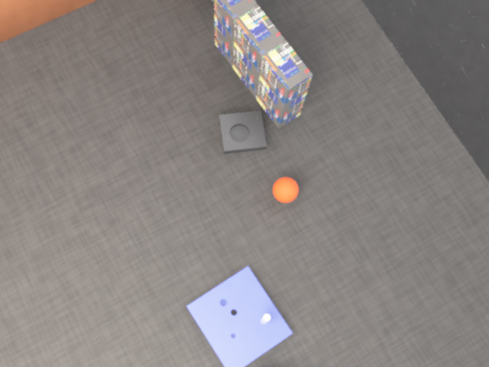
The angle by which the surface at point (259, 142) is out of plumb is 89°.
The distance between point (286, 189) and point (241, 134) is 5 inches.
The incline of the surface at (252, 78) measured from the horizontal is 90°.
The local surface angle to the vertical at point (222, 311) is 90°.
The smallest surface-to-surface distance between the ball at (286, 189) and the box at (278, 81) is 4 inches.
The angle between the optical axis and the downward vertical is 18°.
